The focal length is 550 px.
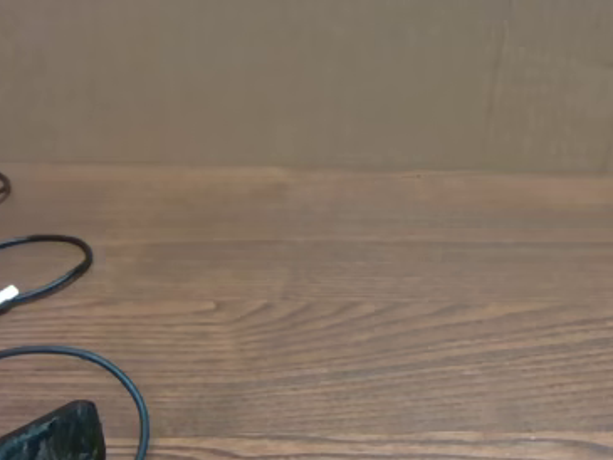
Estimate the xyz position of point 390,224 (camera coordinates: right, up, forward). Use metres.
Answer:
(0.080, 0.005, 0.509)

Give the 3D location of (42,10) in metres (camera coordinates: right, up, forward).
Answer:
(-0.254, 0.214, 0.570)

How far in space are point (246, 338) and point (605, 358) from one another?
0.24 meters

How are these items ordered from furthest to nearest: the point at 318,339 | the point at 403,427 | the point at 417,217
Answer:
the point at 417,217
the point at 318,339
the point at 403,427

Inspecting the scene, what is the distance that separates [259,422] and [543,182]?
43.5 cm

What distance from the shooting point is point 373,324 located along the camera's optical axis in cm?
38.1

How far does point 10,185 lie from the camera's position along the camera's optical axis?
60.1cm

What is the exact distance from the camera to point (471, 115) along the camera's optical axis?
0.59 meters

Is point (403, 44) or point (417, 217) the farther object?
point (403, 44)

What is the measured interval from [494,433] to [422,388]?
0.05 meters

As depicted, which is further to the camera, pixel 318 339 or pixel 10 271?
pixel 10 271

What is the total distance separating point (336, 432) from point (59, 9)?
0.49 m

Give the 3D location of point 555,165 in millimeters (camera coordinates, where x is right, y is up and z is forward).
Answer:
(293, 77, 614)

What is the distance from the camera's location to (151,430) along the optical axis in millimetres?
309

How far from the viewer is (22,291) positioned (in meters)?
0.43

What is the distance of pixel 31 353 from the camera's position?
0.37m

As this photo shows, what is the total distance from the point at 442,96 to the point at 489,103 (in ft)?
0.17

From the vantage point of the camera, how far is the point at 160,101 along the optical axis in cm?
60.8

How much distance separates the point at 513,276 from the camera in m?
0.43

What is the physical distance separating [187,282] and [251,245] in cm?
7.0

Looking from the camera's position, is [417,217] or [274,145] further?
[274,145]

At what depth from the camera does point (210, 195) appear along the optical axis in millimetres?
572

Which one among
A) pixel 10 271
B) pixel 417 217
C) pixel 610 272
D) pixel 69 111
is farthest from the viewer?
pixel 69 111
